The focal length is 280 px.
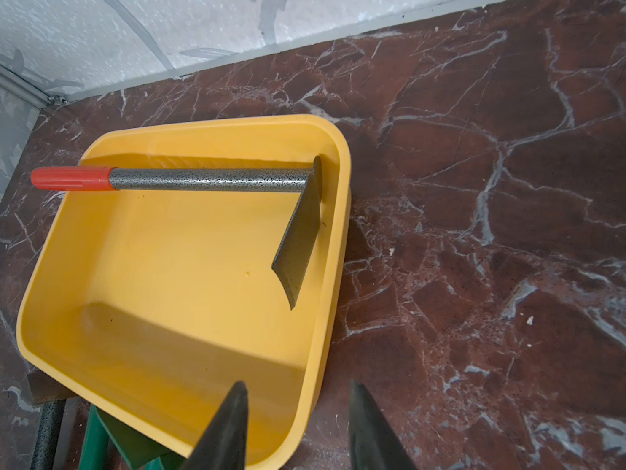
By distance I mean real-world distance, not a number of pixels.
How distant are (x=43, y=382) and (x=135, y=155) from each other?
242mm

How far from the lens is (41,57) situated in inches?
19.86

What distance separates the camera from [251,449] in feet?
0.636

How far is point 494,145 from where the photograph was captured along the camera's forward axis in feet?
0.819

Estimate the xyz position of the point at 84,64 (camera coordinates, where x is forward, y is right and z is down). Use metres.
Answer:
(0.508, -0.435, -0.301)

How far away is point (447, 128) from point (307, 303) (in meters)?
0.197

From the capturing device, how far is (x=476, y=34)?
283 millimetres

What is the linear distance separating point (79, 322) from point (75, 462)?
0.471 feet

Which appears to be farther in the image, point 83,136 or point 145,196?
point 83,136

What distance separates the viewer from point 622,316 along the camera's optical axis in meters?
0.196

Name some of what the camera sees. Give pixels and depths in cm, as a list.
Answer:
- yellow storage box [162, 260]: 33.5 cm
- small hoe [207, 179]: 27.8 cm

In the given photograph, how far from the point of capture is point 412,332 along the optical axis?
231mm

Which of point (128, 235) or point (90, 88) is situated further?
point (90, 88)

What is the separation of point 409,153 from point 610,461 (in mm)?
231

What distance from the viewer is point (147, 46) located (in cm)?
44.6

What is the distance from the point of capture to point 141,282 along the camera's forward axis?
337 millimetres

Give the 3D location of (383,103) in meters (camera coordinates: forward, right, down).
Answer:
(0.296, 0.072, -0.126)
